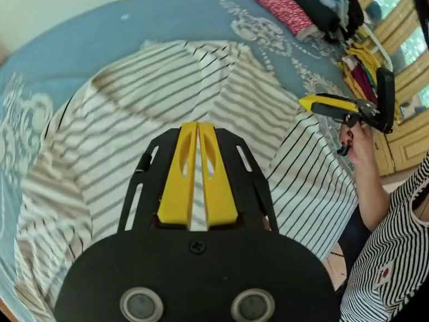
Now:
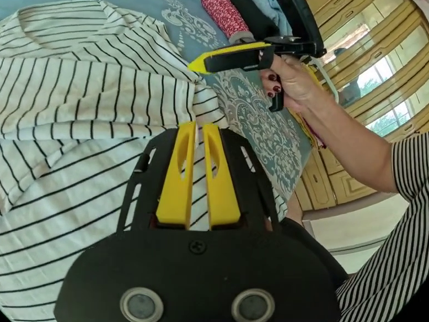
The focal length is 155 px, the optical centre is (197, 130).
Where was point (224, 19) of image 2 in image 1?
[285, 14]
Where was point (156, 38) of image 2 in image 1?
[254, 72]
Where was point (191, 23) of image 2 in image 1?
[259, 29]
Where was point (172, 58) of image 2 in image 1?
[278, 93]
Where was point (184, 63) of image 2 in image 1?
[288, 95]
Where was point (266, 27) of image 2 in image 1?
[329, 20]
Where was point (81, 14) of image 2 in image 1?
[169, 61]
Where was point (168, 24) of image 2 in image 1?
[248, 43]
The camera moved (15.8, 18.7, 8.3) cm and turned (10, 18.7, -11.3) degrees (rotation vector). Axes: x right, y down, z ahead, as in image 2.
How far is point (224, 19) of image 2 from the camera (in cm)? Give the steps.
Same point in image 1: (285, 14)
Lens distortion: too large to triangulate
Depth by eye: about 64.1 cm
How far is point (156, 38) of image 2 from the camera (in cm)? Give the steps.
Same point in image 1: (254, 72)
Lens distortion: too large to triangulate
Depth by eye: about 37.9 cm
